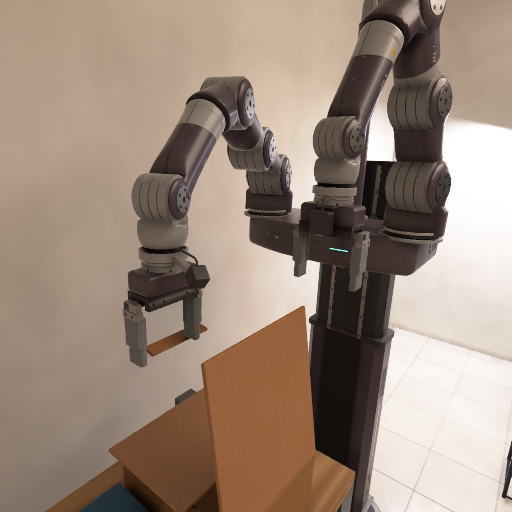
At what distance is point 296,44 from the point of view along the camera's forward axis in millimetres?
1646

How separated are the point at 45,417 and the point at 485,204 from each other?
112.39 inches

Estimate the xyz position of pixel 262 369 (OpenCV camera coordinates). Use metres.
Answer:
(0.009, 0.154, 0.496)

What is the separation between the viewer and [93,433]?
118.3cm

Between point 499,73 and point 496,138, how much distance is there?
41.4 cm

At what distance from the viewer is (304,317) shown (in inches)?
22.83

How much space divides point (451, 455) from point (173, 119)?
200.3 cm

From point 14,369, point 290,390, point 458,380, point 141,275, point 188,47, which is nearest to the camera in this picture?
point 141,275

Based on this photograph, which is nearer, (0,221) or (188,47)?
(0,221)

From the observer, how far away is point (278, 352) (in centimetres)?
52.5

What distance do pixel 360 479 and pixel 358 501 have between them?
0.092m

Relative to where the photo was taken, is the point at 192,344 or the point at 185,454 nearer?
the point at 185,454

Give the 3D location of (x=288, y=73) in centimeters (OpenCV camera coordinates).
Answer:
(14.6, -81.7, 164.0)

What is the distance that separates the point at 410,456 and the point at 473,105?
229.0 centimetres

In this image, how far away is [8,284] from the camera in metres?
0.902

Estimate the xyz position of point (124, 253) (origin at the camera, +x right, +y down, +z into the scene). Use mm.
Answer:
(-412, -8, 1147)

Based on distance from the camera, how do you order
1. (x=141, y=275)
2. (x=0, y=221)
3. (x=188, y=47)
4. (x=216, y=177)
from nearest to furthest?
(x=141, y=275), (x=0, y=221), (x=188, y=47), (x=216, y=177)

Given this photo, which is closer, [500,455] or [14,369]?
[14,369]

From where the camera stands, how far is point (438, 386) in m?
2.379

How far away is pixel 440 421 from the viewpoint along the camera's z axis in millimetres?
2059

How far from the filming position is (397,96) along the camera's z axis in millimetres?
675

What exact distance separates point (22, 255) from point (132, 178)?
0.373m

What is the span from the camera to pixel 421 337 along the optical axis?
303.0 cm
